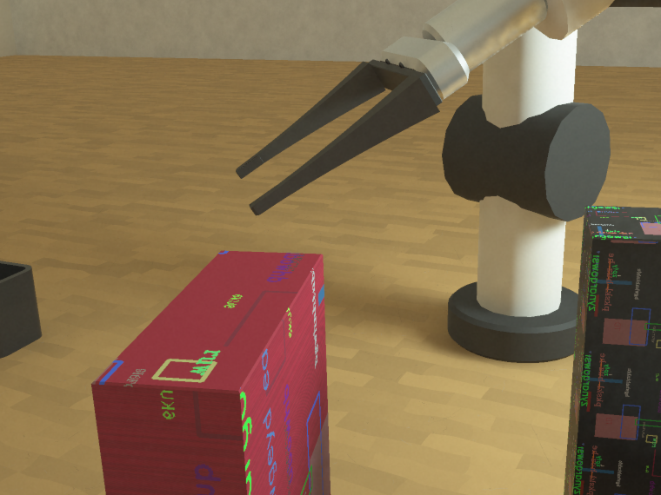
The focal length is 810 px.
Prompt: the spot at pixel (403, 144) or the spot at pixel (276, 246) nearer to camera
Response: The spot at pixel (276, 246).

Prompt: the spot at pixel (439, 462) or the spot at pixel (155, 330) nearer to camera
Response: The spot at pixel (155, 330).

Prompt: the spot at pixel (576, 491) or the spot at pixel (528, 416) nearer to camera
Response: The spot at pixel (576, 491).

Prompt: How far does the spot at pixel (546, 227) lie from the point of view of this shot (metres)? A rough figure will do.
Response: I'd estimate 0.72 m.

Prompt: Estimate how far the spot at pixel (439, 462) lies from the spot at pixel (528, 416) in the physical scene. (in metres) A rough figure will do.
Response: Straight line: 0.10 m.

